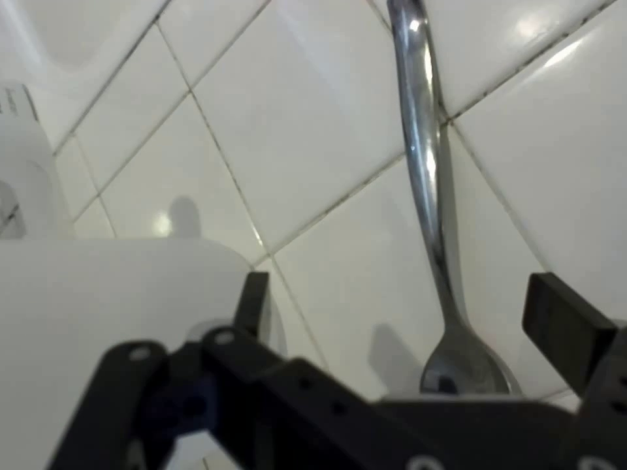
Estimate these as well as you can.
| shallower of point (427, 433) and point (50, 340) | Point (427, 433). |
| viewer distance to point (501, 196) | 0.19m. |
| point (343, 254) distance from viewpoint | 0.23m. |
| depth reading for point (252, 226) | 0.26m. |
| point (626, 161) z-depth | 0.16m. |
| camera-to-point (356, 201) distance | 0.22m. |
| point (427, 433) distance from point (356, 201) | 0.15m. |
